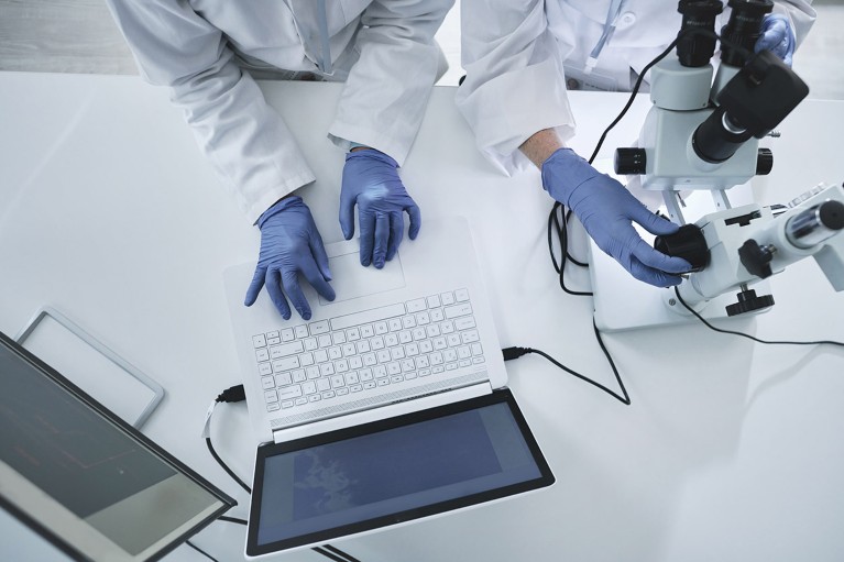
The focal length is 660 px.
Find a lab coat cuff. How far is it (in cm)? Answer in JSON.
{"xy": [369, 141], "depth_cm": 84.3}
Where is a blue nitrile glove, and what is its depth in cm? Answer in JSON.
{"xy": [612, 217], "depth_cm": 77.3}
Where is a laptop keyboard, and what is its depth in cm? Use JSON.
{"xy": [369, 351], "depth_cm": 77.1}
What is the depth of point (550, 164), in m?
0.830
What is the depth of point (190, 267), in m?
0.812
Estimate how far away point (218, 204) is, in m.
0.837
